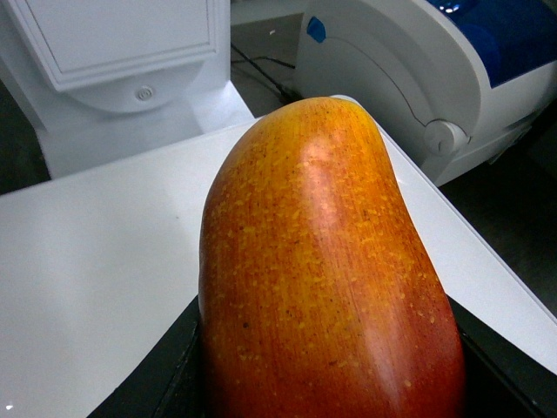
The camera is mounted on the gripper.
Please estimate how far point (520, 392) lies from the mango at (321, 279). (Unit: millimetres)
41 millimeters.
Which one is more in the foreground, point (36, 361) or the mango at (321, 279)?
The mango at (321, 279).
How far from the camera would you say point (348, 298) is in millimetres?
62 millimeters.
